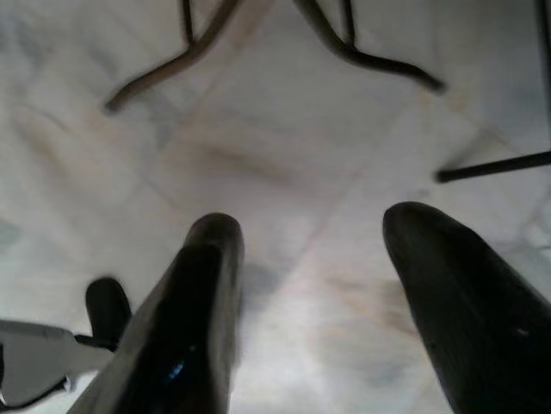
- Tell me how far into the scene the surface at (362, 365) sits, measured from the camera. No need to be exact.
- Close to 24 inches.
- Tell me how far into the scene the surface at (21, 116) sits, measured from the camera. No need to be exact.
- Close to 26 inches.
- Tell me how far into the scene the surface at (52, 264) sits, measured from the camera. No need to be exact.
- Close to 25 inches.
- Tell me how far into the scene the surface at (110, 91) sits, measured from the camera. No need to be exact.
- Close to 26 inches.
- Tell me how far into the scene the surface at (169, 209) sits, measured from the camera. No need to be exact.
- Close to 25 inches.
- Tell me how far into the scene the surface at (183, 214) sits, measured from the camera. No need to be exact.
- Close to 25 inches.
